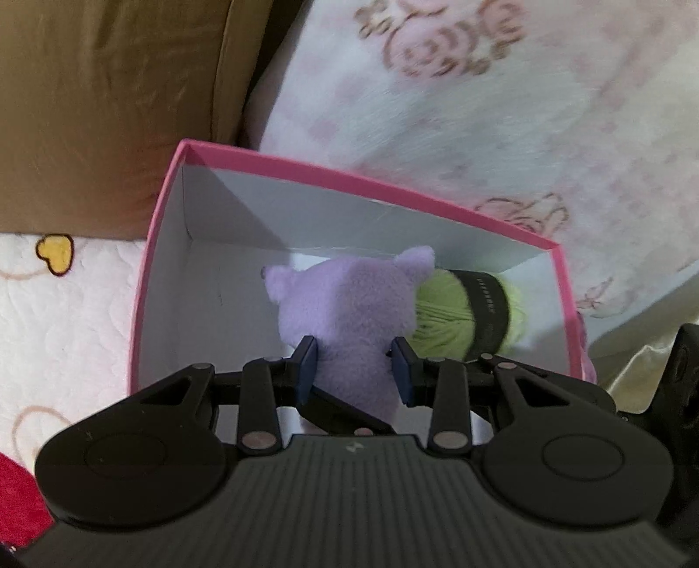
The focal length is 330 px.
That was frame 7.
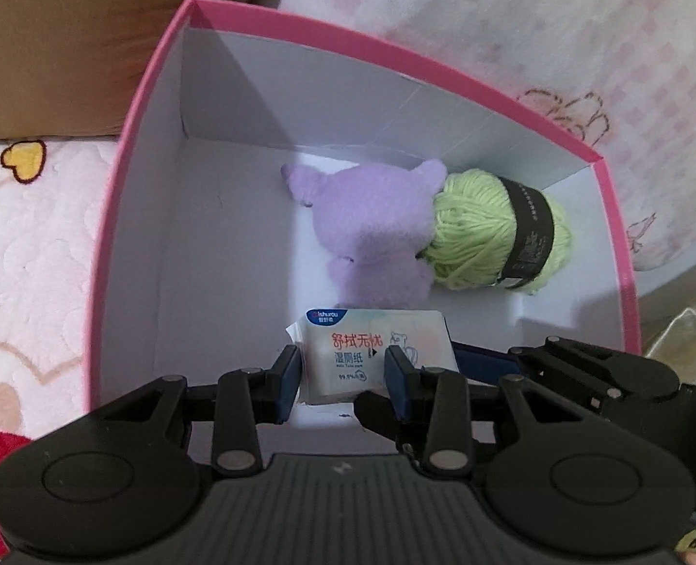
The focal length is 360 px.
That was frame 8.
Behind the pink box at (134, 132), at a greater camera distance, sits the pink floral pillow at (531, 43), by five centimetres.
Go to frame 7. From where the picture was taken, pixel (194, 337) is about twenty centimetres away.
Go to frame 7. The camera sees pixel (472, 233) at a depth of twenty-two centimetres.
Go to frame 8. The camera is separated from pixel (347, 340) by fifteen centimetres.
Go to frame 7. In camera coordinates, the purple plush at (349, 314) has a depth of fifteen centimetres.
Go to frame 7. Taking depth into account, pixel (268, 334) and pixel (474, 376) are sixteen centimetres apart.
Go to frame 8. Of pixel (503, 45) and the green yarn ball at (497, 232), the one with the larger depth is the green yarn ball at (497, 232).
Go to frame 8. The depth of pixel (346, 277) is twenty centimetres.
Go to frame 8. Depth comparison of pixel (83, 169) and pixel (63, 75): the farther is pixel (83, 169).
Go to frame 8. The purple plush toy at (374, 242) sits twenty centimetres from the camera.
